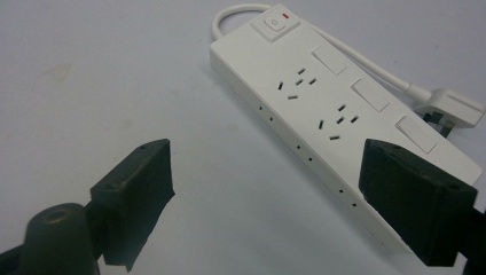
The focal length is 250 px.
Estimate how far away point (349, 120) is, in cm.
18.7
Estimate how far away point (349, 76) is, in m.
0.202
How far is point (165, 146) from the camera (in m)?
0.090
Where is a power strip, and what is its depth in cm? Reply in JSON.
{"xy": [318, 100], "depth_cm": 19.3}
